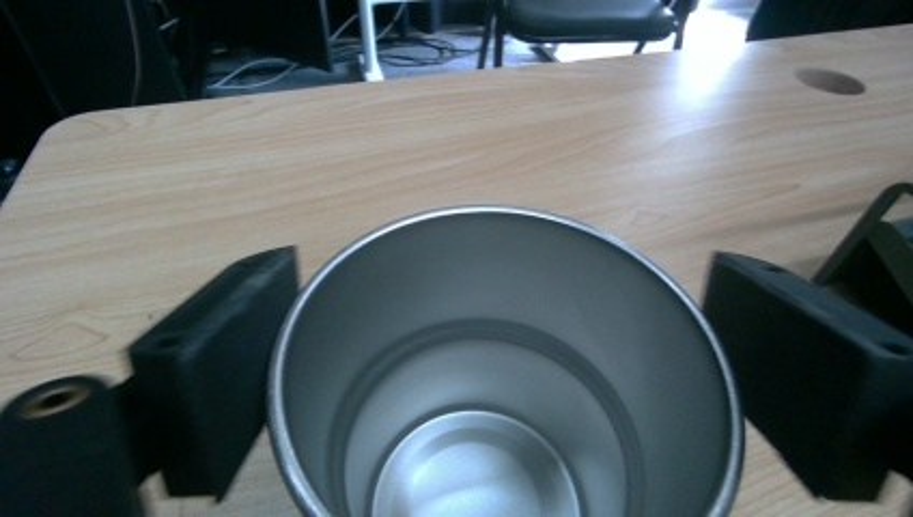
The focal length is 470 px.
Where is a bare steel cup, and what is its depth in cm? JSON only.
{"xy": [500, 429], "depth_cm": 11.6}
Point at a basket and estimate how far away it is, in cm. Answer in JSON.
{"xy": [883, 231], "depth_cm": 17.4}
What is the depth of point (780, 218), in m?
0.241
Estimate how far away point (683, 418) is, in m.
0.079
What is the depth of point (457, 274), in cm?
10.0
